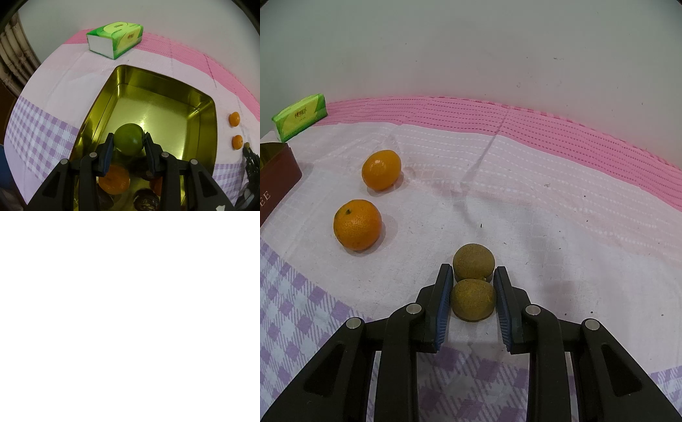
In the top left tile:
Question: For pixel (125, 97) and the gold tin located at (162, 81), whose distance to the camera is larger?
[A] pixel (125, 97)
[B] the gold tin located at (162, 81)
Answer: A

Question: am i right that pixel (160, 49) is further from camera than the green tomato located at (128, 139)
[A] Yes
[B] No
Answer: A

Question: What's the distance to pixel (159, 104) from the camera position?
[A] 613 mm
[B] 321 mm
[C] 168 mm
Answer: C

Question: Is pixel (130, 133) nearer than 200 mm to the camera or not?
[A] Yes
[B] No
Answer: A

